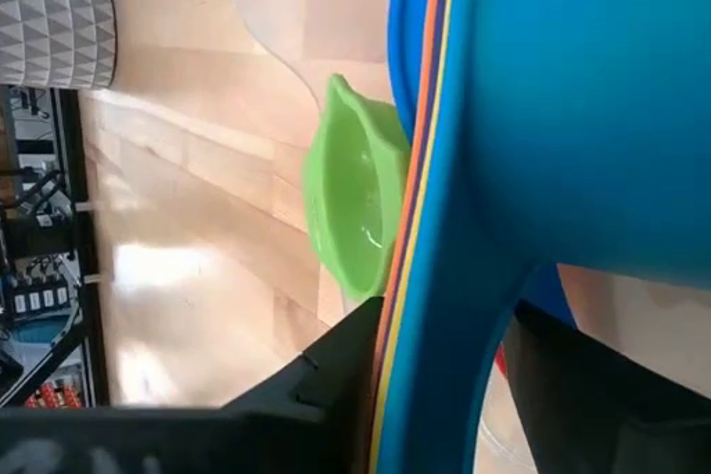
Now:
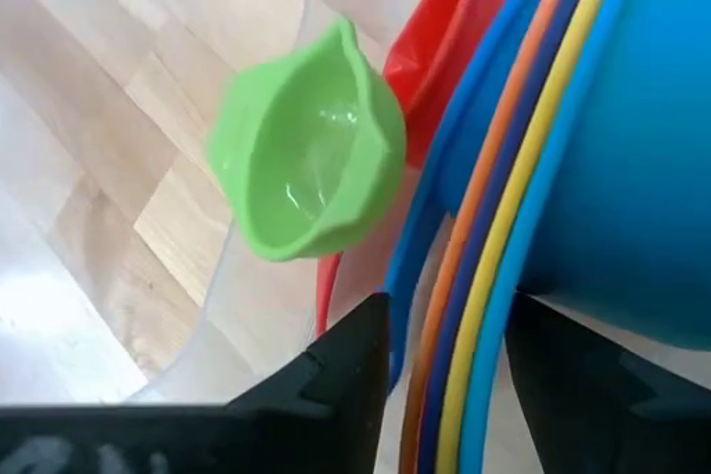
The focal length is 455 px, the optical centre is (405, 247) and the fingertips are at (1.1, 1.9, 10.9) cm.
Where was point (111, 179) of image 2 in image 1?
[290, 286]
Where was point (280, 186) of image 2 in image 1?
[359, 232]
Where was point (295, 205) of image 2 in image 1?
[376, 246]
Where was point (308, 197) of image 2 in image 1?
[379, 231]
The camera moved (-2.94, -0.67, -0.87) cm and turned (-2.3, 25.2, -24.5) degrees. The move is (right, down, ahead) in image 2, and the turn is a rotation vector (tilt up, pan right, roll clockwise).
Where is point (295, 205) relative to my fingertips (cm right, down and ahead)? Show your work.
Match in image 1: (376, 246)
Lens distortion: small
With the camera's turn undone = (376, 246) rotated by (2.3, -25.2, 24.5) degrees = (169, 166)
Disparity in x = 169 - 295 = -126 px
Pixels from centre = 169 - 405 = -236 px
Depth = (focal length * move right - pixels from centre * move ahead) / disparity = (455 * (-2.94) - (-236) * (-0.87)) / (-126) = (-1337.7 - 205.32) / (-126) = -1543.02 / (-126) = 12.2 cm
Right of the camera = (x - centre x) * depth / focal length = (295 - 405) * 12.2 / 455 = -2.9 cm
Down from the camera = (y - centre y) * depth / focal length = (205 - 247) * 12.2 / 455 = -1.1 cm
From the fingertips = (right, down, depth) - fingertips = (-2.9, -1.1, 12.2) - (1.1, 1.9, 10.9) = (-4.0, -3.0, 1.3) cm
Between the fingers? no
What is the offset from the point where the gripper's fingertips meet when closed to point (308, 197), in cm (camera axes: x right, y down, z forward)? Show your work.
Match in image 1: (379, 231)
Lens distortion: small
With the camera's turn undone = (379, 231) rotated by (2.3, -25.2, 24.5) degrees = (180, 153)
Disparity in x = 180 - 308 = -128 px
Pixels from centre = 180 - 405 = -225 px
Depth = (focal length * move right - pixels from centre * move ahead) / disparity = (455 * (-2.94) - (-225) * (-0.87)) / (-128) = (-1337.7 - 195.75) / (-128) = -1533.45 / (-128) = 12.0 cm
Right of the camera = (x - centre x) * depth / focal length = (308 - 405) * 12.0 / 455 = -2.6 cm
Down from the camera = (y - centre y) * depth / focal length = (197 - 247) * 12.0 / 455 = -1.3 cm
From the fingertips = (right, down, depth) - fingertips = (-2.6, -1.3, 12.0) - (1.1, 1.9, 10.9) = (-3.7, -3.2, 1.1) cm
Between the fingers? no
